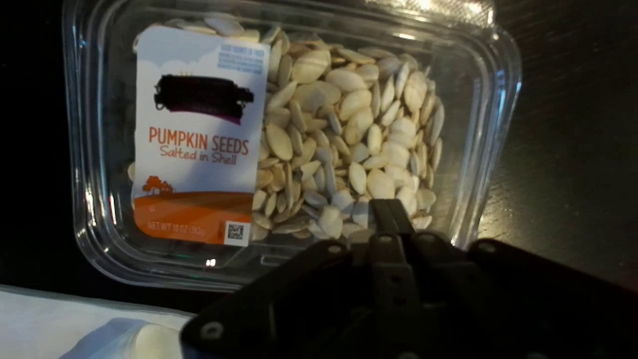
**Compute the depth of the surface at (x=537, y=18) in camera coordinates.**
21.4 centimeters

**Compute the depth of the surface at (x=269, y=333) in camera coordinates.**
8.7 centimeters

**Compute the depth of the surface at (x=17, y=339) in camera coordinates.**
24.2 centimeters

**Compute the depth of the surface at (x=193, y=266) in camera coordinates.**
24.1 centimeters

